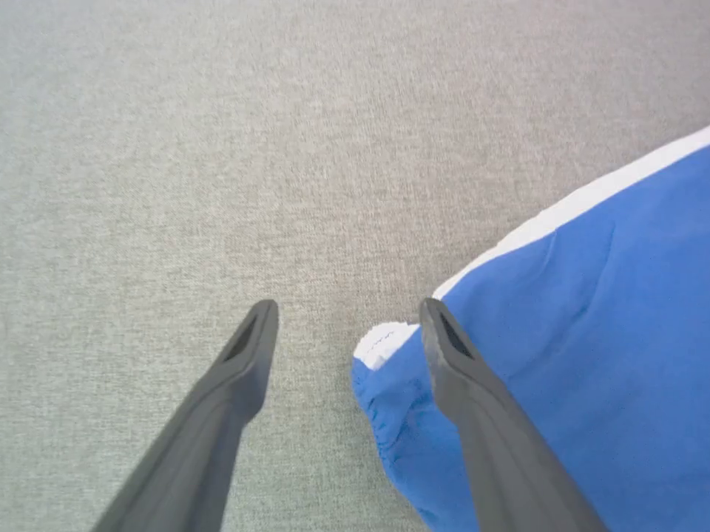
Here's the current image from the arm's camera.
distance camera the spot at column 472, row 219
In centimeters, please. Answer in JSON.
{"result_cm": 17.2}
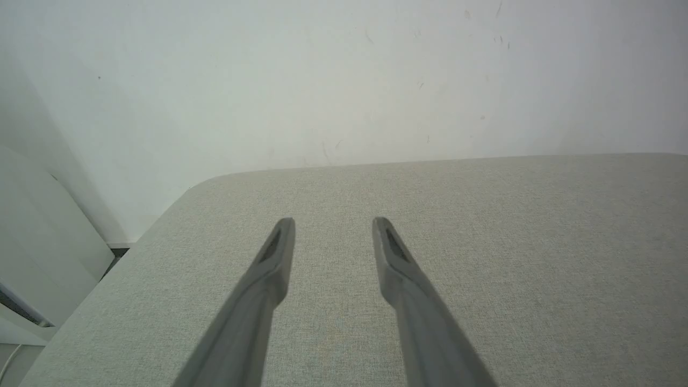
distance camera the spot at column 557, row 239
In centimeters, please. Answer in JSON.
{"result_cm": 29.5}
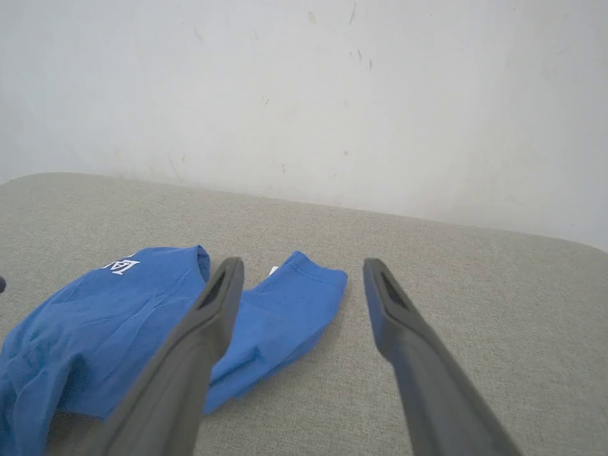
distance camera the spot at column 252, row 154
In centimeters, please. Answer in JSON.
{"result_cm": 64.6}
